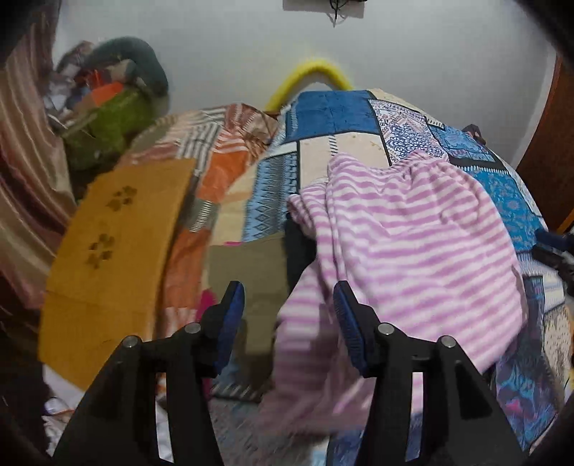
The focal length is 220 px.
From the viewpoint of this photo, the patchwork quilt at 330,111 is forty-three centimetres away.
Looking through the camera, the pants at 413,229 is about seventeen centimetres away.
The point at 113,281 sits twenty-seven centimetres from the camera.
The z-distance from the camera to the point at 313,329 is thirteen centimetres.
